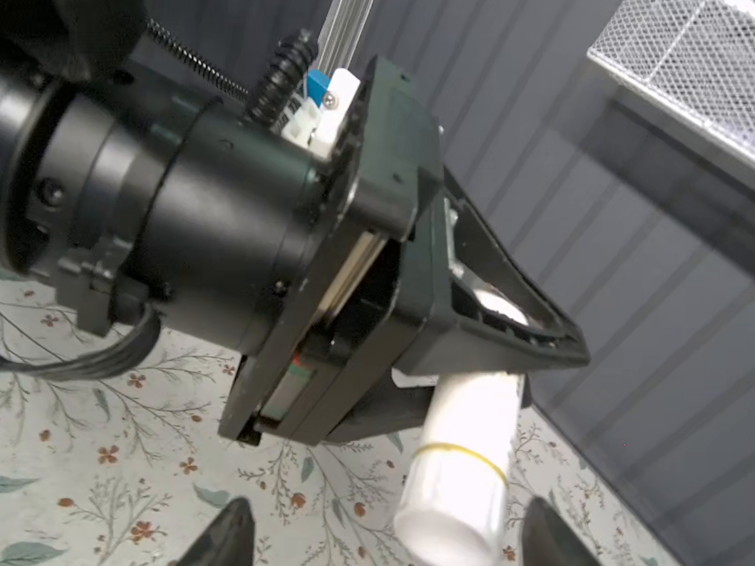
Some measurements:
Along the approach vector, what's the offset from the TCP to the white stick @ [456, 470]? Answer: 11 millimeters
Looking at the image, how far left or right of the fingertips is the white stick @ [456, 470]? Answer: right 17 millimeters
